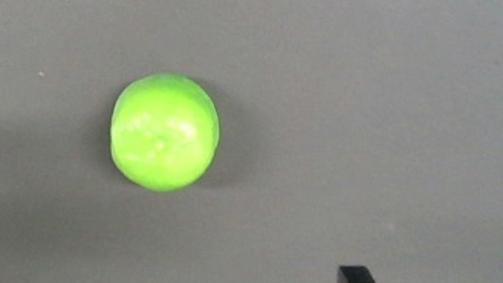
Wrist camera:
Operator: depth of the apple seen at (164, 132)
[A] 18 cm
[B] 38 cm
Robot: B
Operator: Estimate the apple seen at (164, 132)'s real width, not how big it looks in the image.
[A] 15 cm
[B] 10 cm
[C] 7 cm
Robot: C
